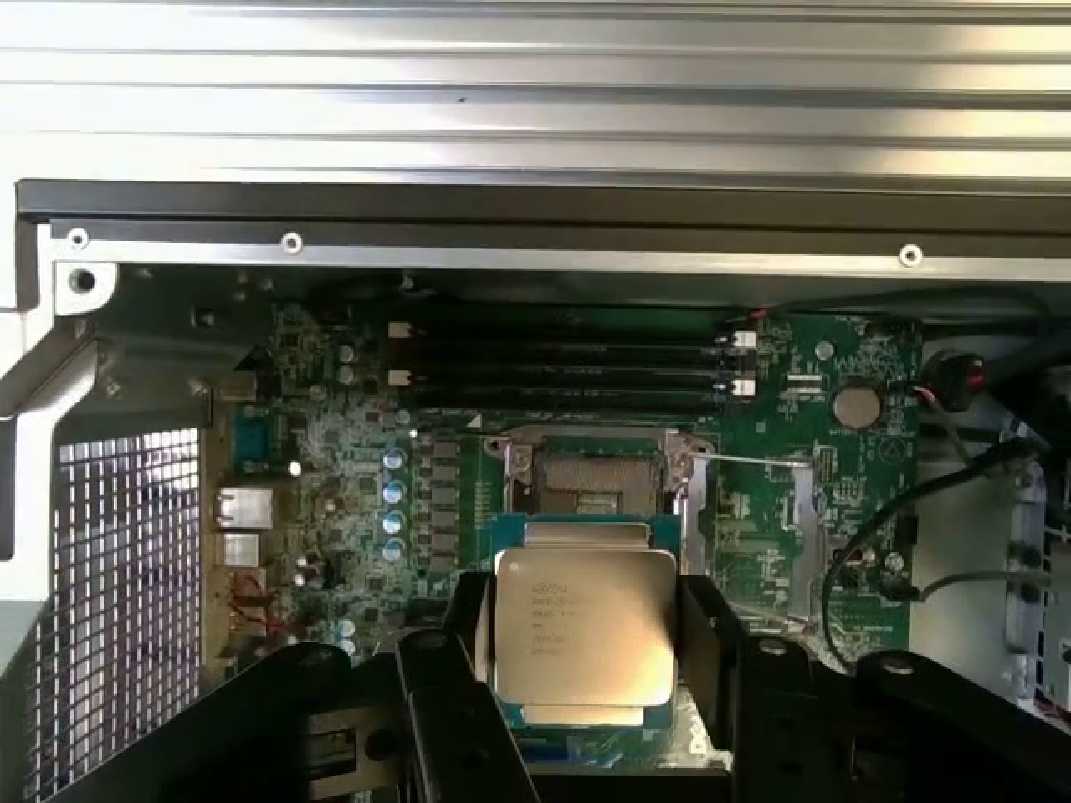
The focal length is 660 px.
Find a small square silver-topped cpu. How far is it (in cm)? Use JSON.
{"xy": [586, 618], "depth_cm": 14.3}
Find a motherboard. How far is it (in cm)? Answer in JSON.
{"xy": [395, 427], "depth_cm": 30.1}
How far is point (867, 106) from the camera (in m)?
0.305
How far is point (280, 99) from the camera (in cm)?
31.6
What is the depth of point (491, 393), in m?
0.297
